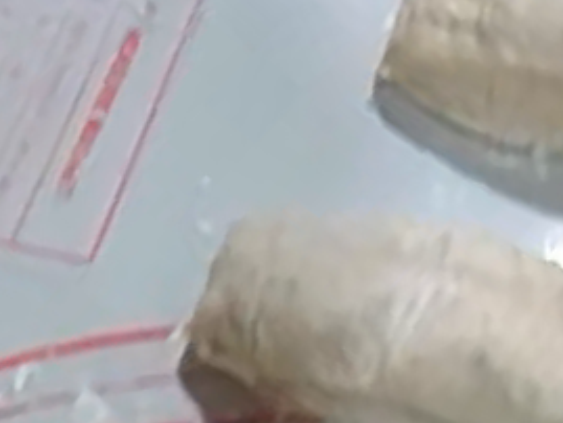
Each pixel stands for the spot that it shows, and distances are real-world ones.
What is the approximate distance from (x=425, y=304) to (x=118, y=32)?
5.41 inches

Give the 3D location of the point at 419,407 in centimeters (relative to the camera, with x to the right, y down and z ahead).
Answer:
(3.0, 4.2, 29.4)

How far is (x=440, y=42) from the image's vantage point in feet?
1.169

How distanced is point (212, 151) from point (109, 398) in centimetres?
7.4

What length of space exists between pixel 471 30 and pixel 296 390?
10.5 centimetres

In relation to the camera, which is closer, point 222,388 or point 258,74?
point 222,388

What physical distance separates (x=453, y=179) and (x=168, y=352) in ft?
0.300

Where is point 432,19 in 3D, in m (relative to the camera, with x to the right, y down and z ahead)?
(0.040, -0.050, 0.358)

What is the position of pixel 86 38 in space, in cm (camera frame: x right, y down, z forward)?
(-5.4, -4.8, 38.2)

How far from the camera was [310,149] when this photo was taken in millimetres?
359

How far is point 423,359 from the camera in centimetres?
28.7

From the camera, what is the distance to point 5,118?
14.27 inches

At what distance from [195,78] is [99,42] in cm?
2.9

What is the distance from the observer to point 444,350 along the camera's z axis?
11.26 inches

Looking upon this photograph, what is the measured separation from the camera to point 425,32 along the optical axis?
14.13 inches

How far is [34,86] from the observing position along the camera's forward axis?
0.372 m

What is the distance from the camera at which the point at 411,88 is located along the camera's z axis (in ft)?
1.203

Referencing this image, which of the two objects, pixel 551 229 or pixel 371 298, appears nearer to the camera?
pixel 371 298

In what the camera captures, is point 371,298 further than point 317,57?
No

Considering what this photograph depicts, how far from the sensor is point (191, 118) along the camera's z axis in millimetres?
365

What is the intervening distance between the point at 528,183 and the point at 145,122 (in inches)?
4.05
